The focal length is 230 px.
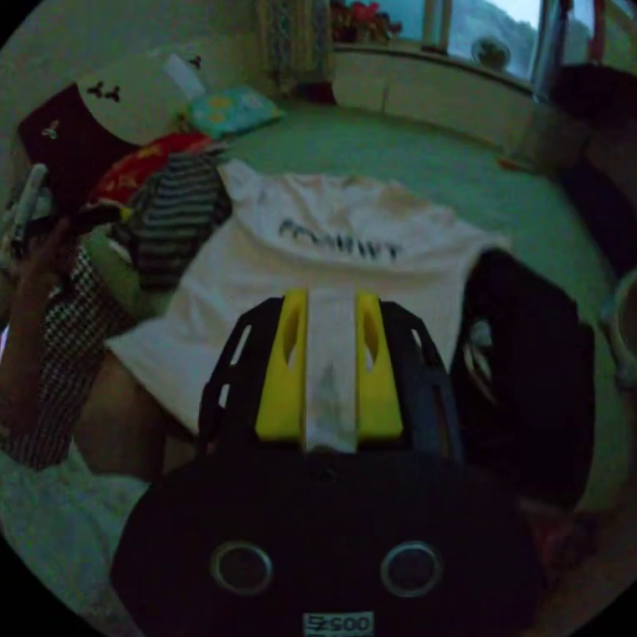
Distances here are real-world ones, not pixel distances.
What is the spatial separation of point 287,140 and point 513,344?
1302 millimetres

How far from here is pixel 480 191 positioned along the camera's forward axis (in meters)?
0.736

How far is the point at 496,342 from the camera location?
0.328m

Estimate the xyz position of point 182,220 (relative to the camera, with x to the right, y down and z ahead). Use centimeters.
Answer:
(-39.2, -27.0, 57.3)

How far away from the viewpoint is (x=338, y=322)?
1.539 feet

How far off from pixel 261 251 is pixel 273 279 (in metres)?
0.105

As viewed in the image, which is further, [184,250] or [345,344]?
[184,250]

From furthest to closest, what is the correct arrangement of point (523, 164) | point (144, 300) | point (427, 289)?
point (523, 164) → point (144, 300) → point (427, 289)

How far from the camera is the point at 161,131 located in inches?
37.28

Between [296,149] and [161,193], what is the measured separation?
0.665 meters

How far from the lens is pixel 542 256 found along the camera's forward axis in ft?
1.775

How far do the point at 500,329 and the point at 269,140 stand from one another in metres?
1.345

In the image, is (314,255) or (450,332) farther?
(314,255)

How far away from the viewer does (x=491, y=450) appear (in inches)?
12.29

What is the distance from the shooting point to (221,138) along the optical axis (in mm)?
1017

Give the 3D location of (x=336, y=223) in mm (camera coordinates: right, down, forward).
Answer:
(49, -264, 615)

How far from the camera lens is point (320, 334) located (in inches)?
18.17

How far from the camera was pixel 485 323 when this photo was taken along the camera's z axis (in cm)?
35.7

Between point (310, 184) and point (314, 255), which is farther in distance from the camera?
point (310, 184)

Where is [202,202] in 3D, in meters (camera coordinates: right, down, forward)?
(-0.347, -0.333, 0.596)

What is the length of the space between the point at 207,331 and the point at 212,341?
0.098 ft

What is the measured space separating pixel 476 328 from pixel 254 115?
1.653 m

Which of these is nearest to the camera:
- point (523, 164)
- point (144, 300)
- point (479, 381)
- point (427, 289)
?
point (479, 381)
